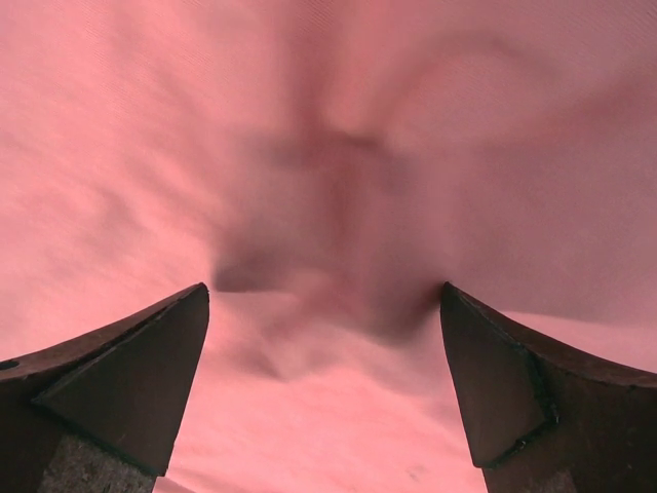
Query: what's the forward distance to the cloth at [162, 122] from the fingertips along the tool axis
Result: Approximately 2.9 centimetres.
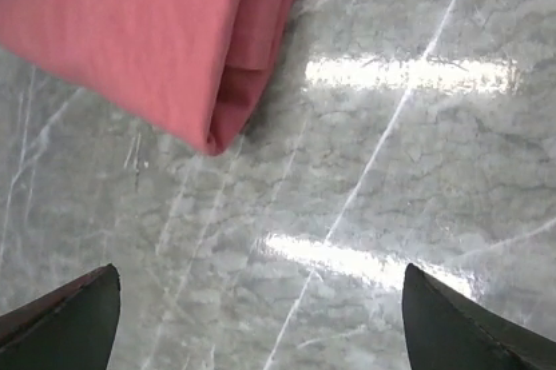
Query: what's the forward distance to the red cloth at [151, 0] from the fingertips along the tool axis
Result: Approximately 18.1 centimetres.
